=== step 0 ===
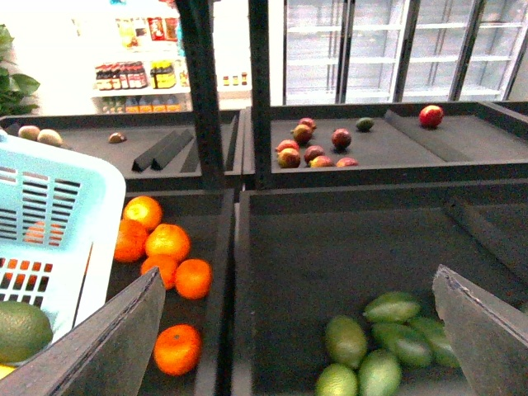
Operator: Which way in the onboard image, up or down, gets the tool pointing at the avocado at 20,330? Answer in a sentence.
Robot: Move down in the image.
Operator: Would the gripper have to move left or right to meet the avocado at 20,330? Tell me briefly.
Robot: Left, I think.
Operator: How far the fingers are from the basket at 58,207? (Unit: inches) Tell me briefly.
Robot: 15.4 inches away.
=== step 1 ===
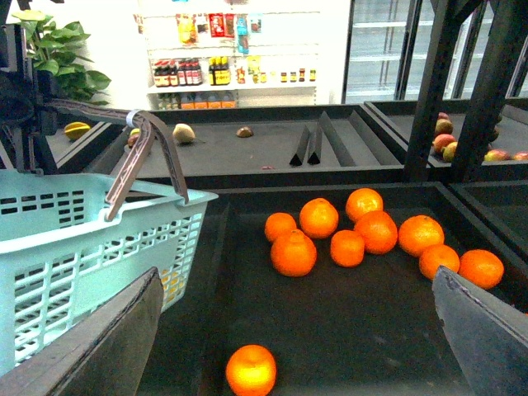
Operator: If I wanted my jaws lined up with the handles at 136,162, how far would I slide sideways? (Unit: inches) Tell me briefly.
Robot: 5.4 inches left, more or less.
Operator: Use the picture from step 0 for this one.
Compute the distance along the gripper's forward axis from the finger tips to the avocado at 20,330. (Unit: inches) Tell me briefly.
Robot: About 5.8 inches, forward only.
